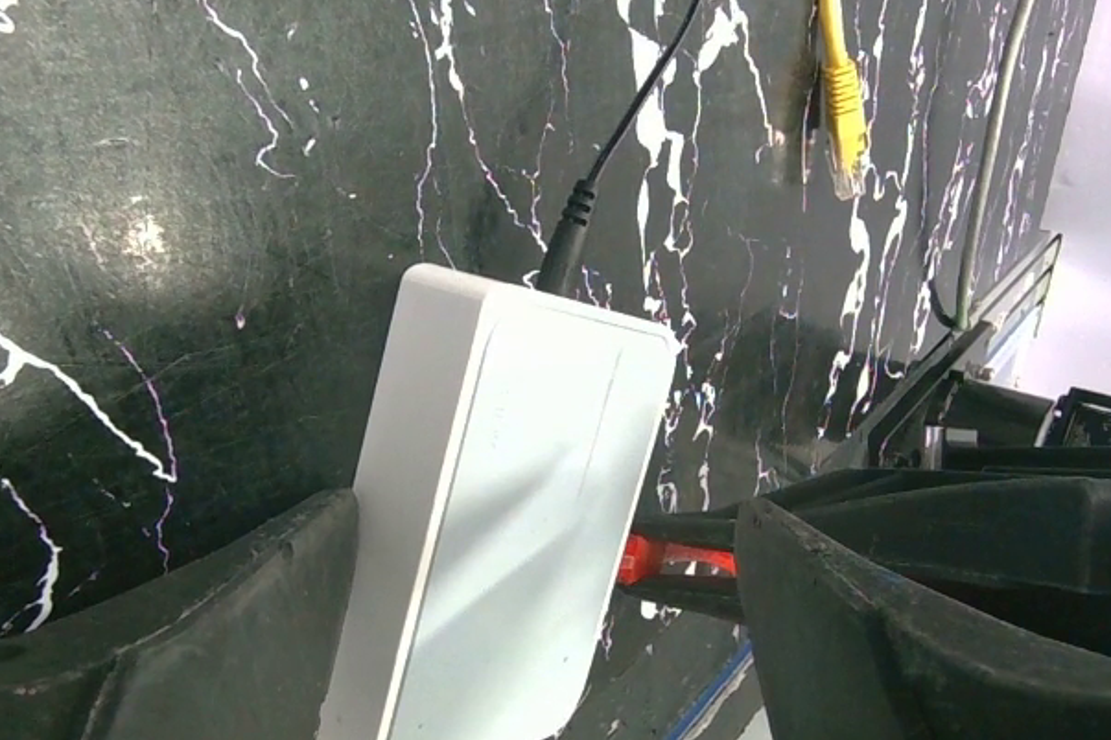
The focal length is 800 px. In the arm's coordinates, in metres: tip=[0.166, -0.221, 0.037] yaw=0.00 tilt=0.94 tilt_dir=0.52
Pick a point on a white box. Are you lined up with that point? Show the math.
White box: at (520, 391)
Going straight down, the gripper lands at: (515, 499)
Error right in the picture ≈ 0.002 m
Error up in the picture ≈ 0.022 m
Picture right, in the arm's axes = (cos(yaw), sin(yaw)) = (cos(0.00), sin(0.00)) = (1.000, 0.000)
Picture up, in the arm's axes = (-sin(yaw), cos(yaw)) = (0.000, 1.000)
Move = error right × picture right + error up × picture up = 0.002 × (1.000, 0.000) + 0.022 × (0.000, 1.000) = (0.002, 0.022) m
New position = tip + move = (0.166, -0.221) + (0.002, 0.022) = (0.168, -0.199) m
Length of the move = √(0.002² + 0.022²) = 0.022 m
Lined up (within 0.02 m)? 0.022 ≥ 0.02, so no
